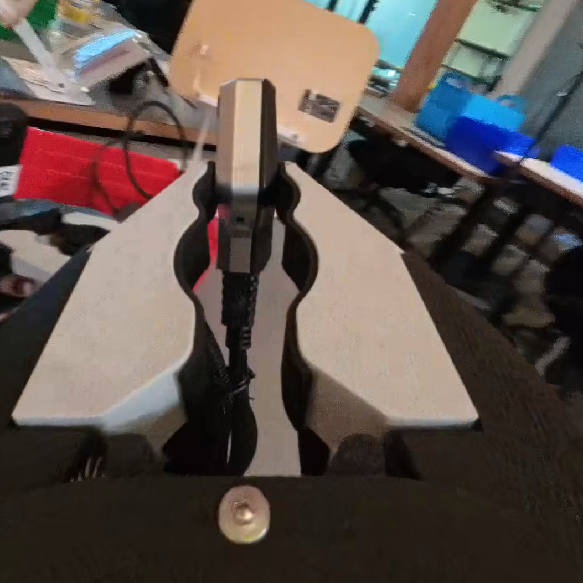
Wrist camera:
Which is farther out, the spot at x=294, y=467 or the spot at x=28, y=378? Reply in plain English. Of the spot at x=294, y=467 and the spot at x=28, y=378, the one with the larger depth is the spot at x=294, y=467.
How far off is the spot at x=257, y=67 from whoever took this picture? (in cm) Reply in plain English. The z-distance from the camera to the spot at x=257, y=67 is 73 cm.
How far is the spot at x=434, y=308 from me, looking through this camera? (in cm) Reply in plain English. The depth of the spot at x=434, y=308 is 9 cm.
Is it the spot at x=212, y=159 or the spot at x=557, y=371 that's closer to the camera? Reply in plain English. Between the spot at x=212, y=159 and the spot at x=557, y=371, the lens is nearest to the spot at x=212, y=159.
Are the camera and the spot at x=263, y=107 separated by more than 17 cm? No.
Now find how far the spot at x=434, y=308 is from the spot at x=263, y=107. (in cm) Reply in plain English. Measured point to point, the spot at x=263, y=107 and the spot at x=434, y=308 are 7 cm apart.
